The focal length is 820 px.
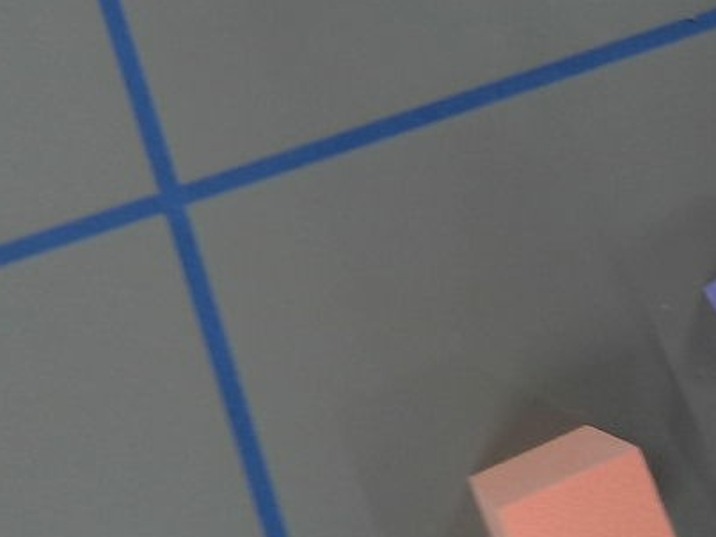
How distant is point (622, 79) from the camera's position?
0.368 metres

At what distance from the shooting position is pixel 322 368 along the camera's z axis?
359 mm

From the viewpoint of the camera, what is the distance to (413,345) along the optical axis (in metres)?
0.361

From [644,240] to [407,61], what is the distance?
0.133 meters

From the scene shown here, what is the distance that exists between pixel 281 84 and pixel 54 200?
109 mm

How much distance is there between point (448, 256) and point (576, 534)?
12.5 cm

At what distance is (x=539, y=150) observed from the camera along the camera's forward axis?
0.366 m

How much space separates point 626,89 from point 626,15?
0.115ft

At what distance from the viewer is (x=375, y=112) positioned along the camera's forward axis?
0.361 metres

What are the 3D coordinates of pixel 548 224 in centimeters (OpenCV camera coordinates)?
(8.5, -1.9, 36.5)

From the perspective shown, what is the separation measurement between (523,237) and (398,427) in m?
0.099

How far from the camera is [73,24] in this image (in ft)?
1.160

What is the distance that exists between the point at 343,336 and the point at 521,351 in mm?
78

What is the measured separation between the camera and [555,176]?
1.200 feet

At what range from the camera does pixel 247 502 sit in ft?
1.168

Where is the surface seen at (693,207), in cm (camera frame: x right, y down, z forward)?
(15.2, -2.8, 36.9)

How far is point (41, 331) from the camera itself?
0.352 meters

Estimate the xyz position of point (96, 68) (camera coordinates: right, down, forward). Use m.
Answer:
(-0.113, -0.086, 0.354)
